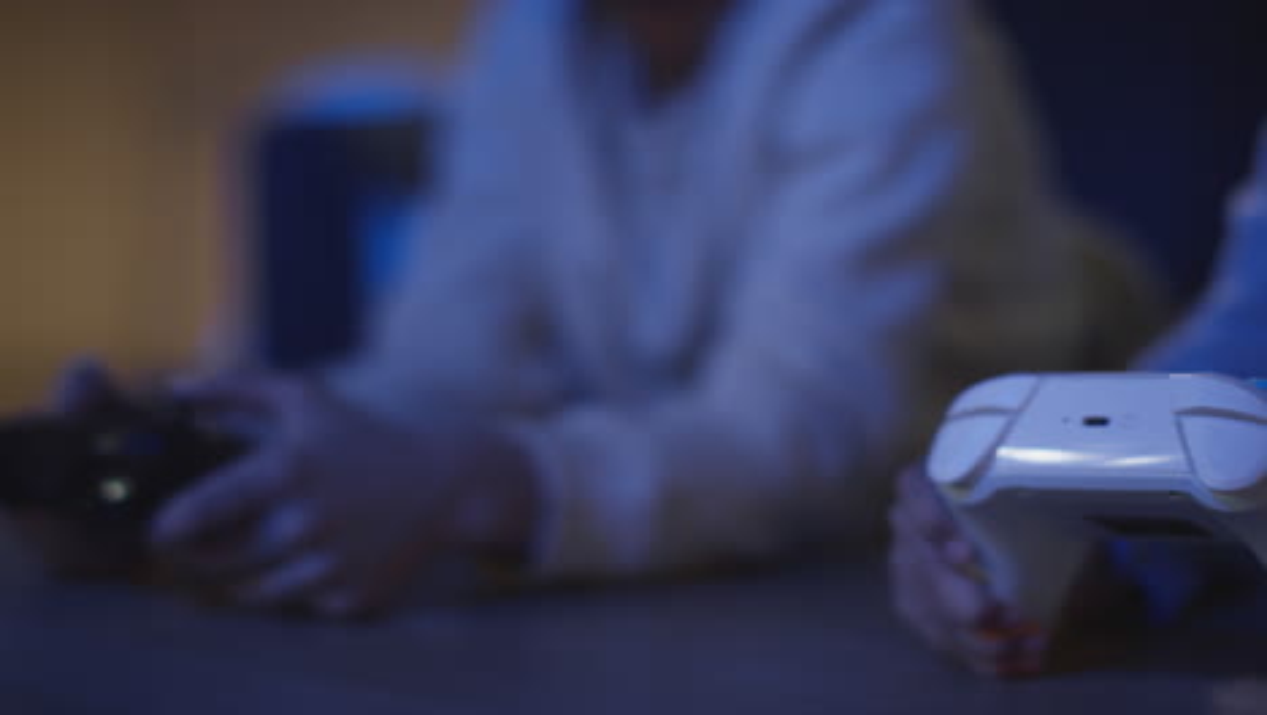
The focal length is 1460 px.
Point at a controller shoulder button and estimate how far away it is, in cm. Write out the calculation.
Pixel: (965, 448)
Edge pixels: (935, 480), (997, 415)
Size in the image = sqrt((997 - 935)**2 + (480 - 415)**2) = 90 px
Physical size ~ 2.7 cm
Distance from the camera = focal length * physical size / size in the image = 1460 * 2.7 / 90 = 43.8 cm
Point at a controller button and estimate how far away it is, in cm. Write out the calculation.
Pixel: (997, 394)
Edge pixels: (951, 407), (1038, 383)
Size in the image = sqrt((1038 - 951)**2 + (407 - 383)**2) = 90 px
Physical size ~ 2.7 cm
Distance from the camera = focal length * physical size / size in the image = 1460 * 2.7 / 90 = 43.8 cm
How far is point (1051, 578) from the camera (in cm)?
48.3
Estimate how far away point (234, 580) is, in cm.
60.0
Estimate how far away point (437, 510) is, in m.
0.609
